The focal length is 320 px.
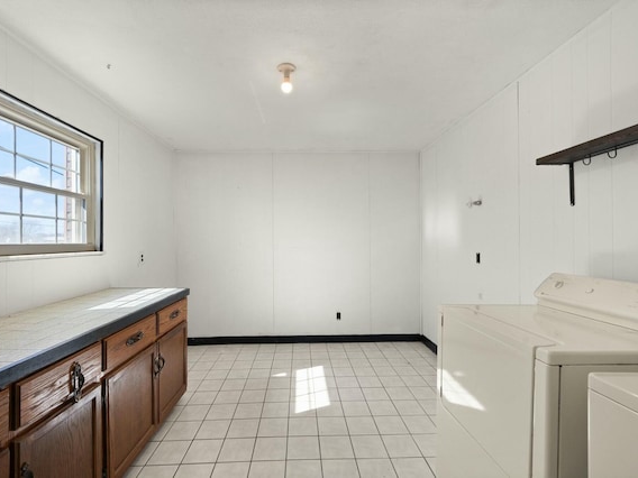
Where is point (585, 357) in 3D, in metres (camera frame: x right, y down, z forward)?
(0.83, 0.37, 1.04)

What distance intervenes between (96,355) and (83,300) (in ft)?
2.70

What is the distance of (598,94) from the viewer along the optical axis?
5.62 feet

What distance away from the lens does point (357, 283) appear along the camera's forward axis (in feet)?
13.9

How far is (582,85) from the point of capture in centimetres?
181

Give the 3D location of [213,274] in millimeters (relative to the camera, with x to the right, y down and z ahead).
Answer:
(-1373, 458, 4135)

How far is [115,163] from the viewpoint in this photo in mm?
2710

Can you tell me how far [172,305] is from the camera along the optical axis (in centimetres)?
236

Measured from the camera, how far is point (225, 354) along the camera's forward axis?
3.80 m

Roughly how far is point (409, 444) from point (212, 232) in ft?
10.3

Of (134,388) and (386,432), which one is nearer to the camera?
(134,388)

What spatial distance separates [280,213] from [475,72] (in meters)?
2.62

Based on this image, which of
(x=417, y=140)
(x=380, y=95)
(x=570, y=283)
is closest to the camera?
(x=570, y=283)

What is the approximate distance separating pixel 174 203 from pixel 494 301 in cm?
369

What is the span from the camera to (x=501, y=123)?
2.53 meters

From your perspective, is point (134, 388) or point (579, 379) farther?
point (134, 388)

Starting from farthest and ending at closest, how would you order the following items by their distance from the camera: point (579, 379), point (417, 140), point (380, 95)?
point (417, 140)
point (380, 95)
point (579, 379)

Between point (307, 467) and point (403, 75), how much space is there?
2.61 meters

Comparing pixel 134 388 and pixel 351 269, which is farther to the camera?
pixel 351 269

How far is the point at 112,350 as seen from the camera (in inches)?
62.8

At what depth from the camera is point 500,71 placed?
222 cm

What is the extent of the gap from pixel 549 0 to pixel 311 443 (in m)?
2.79

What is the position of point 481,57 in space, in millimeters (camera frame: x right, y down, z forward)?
(1013, -1139, 2064)
